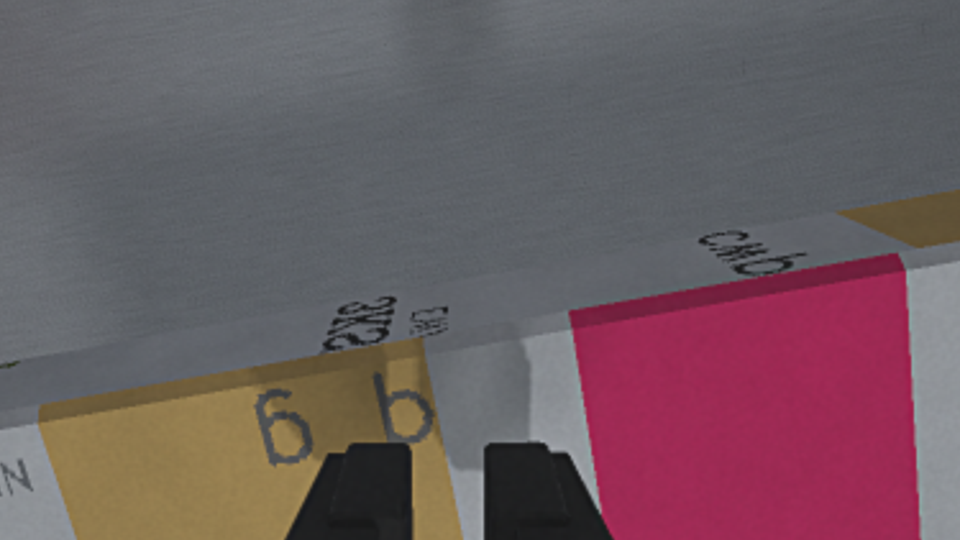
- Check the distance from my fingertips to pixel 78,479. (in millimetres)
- 54 millimeters
